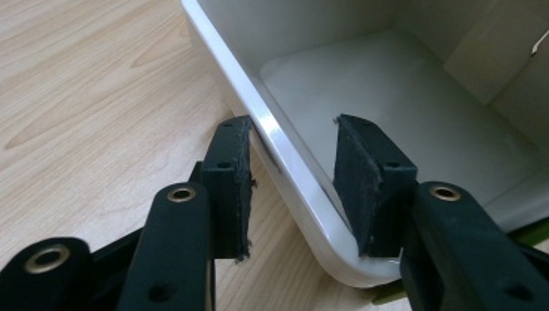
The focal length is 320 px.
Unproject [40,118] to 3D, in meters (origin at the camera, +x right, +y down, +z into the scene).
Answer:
(-0.124, -0.020, 0.168)

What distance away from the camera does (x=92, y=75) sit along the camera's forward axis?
0.615 feet

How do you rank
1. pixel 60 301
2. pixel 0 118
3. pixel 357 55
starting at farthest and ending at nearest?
pixel 357 55 > pixel 0 118 > pixel 60 301

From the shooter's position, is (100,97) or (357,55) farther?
(357,55)

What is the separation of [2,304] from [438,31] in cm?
24.3

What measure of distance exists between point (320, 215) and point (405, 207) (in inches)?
0.84

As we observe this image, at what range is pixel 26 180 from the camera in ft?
0.486

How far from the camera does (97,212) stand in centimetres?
14.4

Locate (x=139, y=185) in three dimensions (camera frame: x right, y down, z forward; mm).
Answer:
(-65, 14, 153)

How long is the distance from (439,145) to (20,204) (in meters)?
0.212

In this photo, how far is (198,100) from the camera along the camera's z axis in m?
0.185

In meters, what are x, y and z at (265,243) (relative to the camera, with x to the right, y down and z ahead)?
(-0.004, 0.039, 0.144)

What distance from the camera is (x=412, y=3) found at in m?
0.214

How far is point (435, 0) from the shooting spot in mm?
204

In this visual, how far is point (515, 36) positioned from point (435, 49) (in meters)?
0.048

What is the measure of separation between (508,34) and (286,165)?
0.549 ft

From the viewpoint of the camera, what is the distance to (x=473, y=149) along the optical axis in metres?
0.181

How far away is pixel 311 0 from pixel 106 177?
0.476 feet

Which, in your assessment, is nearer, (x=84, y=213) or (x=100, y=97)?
(x=84, y=213)

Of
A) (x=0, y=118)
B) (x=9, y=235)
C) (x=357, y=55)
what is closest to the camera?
(x=9, y=235)

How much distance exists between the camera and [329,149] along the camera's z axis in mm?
172

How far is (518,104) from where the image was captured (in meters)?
0.186

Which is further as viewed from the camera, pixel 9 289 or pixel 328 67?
pixel 328 67
